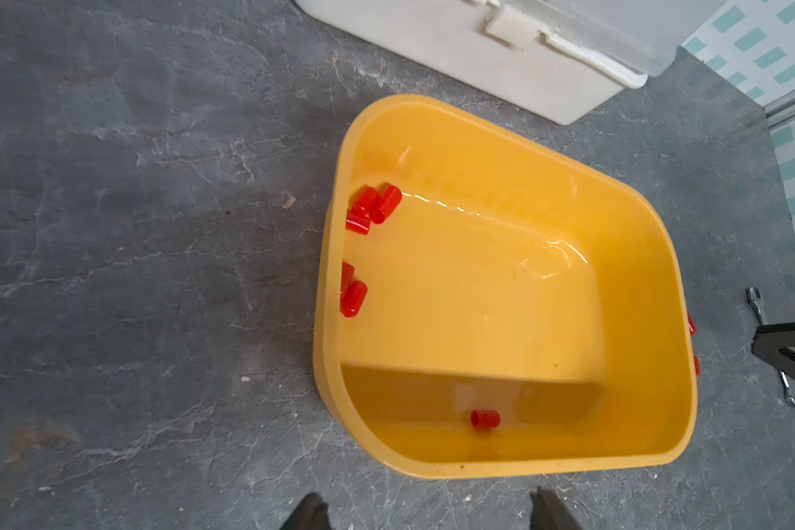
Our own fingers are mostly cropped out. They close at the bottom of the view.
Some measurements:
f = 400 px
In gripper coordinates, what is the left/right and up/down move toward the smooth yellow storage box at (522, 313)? right 0.070 m / down 0.050 m
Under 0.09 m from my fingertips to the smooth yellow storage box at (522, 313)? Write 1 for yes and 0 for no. 0
